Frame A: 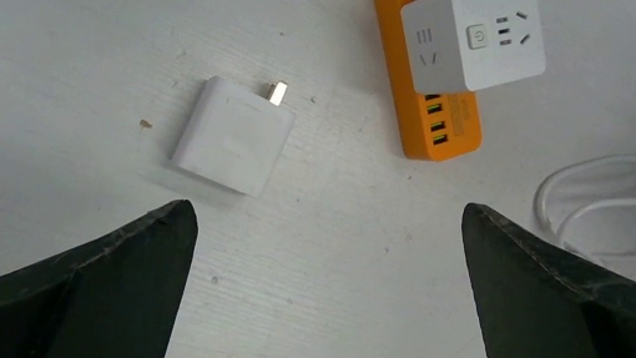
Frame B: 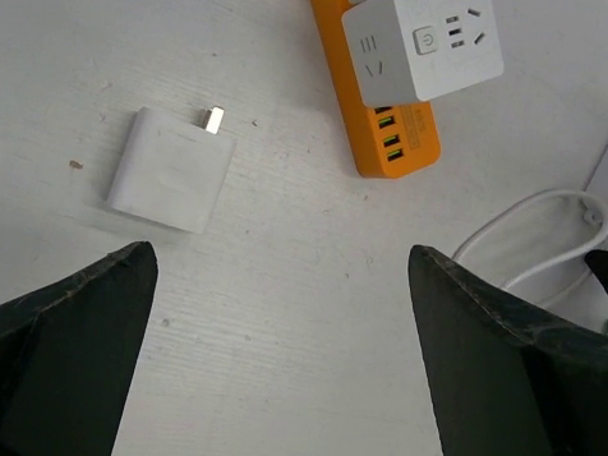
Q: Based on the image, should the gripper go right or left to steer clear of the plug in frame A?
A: Left.
